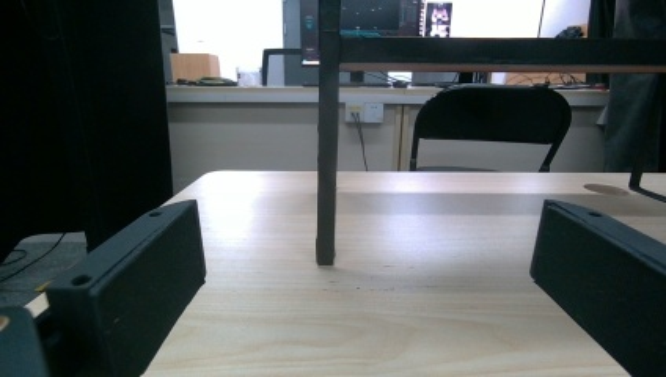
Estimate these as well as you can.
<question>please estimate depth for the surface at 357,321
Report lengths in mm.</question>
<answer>~226 millimeters</answer>
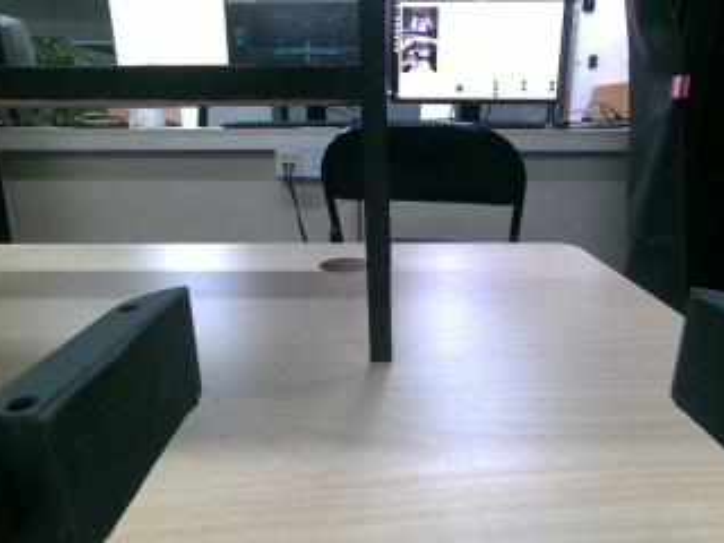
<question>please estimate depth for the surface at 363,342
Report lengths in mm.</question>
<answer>~251 millimeters</answer>
